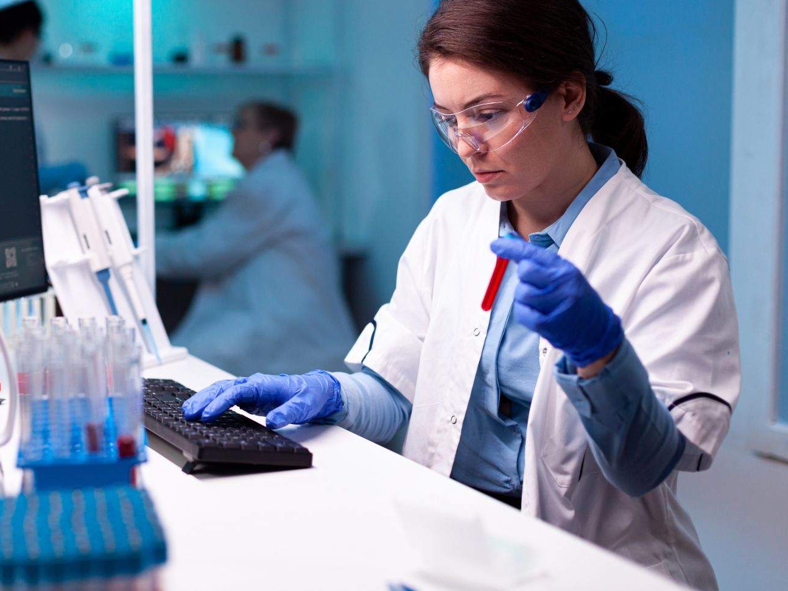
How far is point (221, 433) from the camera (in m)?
1.096
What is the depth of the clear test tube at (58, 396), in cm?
90.5
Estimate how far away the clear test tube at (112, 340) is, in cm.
95.4
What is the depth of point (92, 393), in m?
0.914
